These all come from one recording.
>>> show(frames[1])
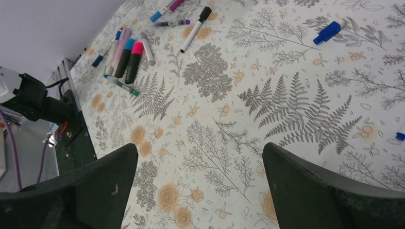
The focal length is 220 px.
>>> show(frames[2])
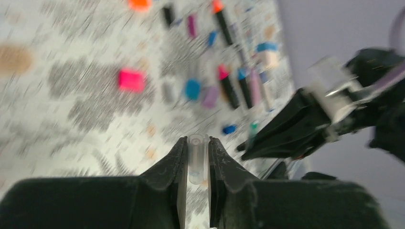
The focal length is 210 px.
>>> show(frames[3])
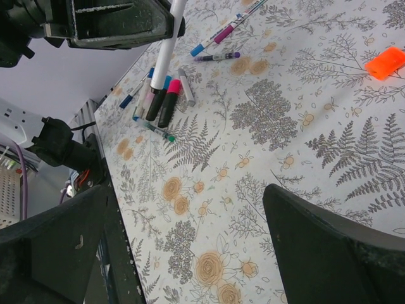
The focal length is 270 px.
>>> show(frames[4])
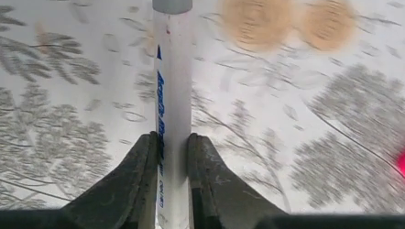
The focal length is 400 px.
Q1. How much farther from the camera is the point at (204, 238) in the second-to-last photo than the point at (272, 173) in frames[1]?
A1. 23.0 centimeters

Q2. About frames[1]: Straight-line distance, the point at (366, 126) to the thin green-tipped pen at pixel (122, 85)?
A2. 46.6 centimeters

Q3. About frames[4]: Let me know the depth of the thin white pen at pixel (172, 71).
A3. 12.5 centimeters

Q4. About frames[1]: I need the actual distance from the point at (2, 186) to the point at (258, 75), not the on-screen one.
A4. 86.0 centimeters

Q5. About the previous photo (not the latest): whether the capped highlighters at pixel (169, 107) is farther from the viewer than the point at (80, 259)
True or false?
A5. True

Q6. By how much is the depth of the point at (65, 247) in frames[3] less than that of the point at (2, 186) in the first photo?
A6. 60.4 centimeters

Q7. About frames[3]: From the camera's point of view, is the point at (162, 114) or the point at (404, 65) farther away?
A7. The point at (162, 114)

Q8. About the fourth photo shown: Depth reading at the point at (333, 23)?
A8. 21.2 centimeters

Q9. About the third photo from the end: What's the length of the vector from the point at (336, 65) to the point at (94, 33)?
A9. 28.2 centimeters

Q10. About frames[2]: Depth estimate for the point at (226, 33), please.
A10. 43.0 centimeters

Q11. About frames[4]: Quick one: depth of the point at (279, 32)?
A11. 20.5 centimeters

